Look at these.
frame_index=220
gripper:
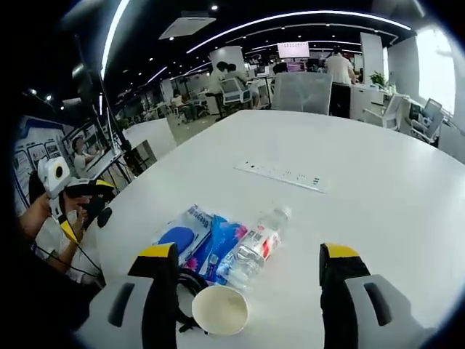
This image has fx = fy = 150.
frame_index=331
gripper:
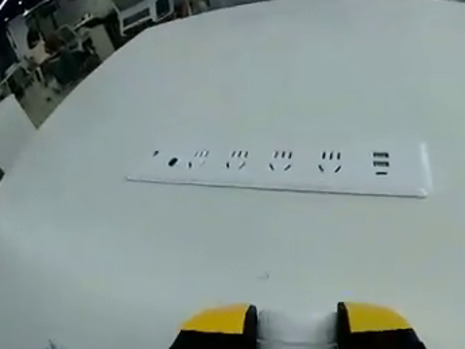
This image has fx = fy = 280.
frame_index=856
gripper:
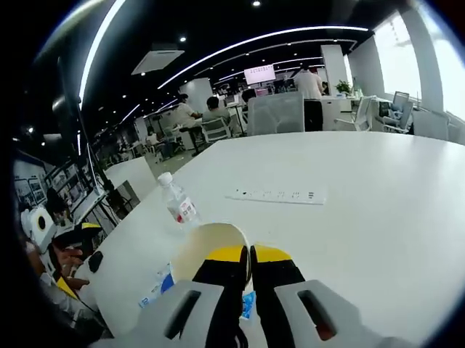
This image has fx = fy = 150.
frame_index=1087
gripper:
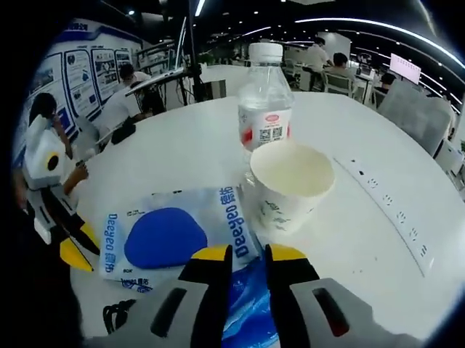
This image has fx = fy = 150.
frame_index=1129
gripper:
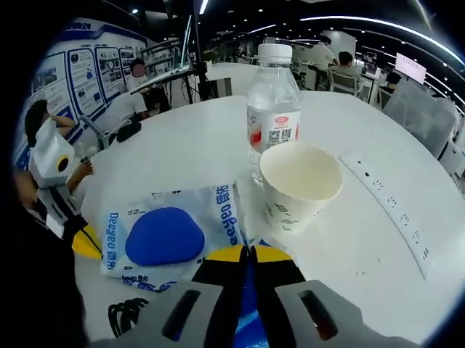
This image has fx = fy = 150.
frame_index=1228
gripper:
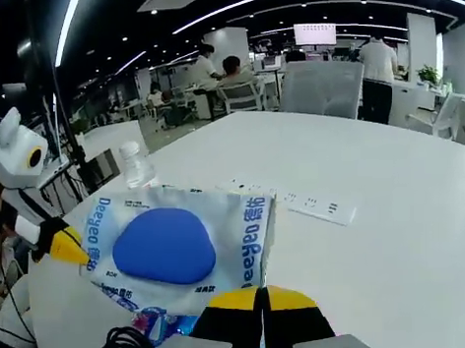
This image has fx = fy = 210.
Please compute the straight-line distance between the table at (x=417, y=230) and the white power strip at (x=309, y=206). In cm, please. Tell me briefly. Roughly 20.8 cm.
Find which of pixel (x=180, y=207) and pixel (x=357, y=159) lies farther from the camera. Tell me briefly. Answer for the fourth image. Pixel (x=357, y=159) is farther.
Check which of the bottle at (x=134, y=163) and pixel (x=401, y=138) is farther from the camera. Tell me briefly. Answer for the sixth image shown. Pixel (x=401, y=138), it's more distant.
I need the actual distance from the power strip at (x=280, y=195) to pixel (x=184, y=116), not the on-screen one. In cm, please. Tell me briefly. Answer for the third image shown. That's roughly 373.2 cm.
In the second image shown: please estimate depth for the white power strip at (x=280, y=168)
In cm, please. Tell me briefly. It's about 25.0 cm away.
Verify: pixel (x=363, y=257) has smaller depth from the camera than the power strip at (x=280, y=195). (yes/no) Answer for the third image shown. yes
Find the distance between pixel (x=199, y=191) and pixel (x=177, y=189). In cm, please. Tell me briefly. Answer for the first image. ~9.6 cm
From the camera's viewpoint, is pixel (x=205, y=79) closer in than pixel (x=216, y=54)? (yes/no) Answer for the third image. no
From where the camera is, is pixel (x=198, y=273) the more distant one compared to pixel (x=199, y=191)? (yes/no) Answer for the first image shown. no
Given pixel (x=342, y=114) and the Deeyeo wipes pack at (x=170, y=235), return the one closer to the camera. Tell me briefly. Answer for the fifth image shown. The Deeyeo wipes pack at (x=170, y=235).
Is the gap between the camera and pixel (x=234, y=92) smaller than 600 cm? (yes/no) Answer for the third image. yes
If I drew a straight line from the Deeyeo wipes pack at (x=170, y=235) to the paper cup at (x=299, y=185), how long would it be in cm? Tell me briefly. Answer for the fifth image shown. About 15.2 cm apart.
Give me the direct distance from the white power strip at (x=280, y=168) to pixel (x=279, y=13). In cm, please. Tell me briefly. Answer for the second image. Estimated: 49.8 cm.
